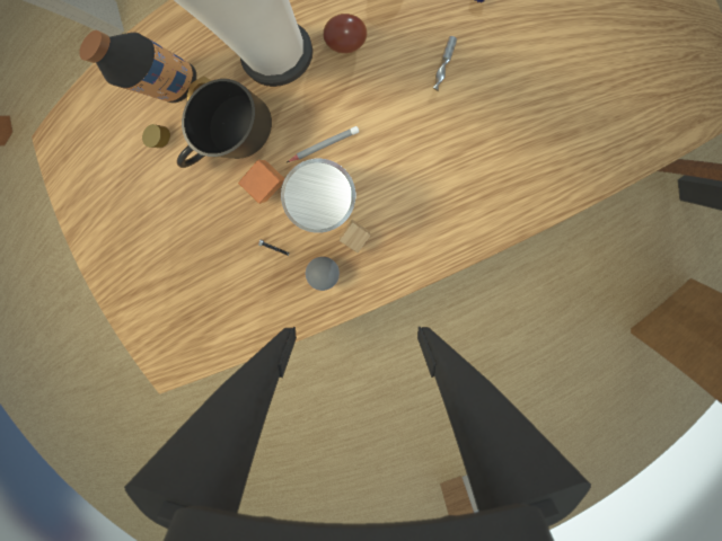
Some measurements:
depth reading for the pen at (325, 143):
35.2 cm
the bolt at (272, 247)-the can at (318, 195) closer to camera:
the can
point-to-point distance the ball at (322, 273)–the spot at pixel (597, 390):
216.2 cm
measured distance the can at (318, 195) to the bolt at (272, 247):
15.5 cm
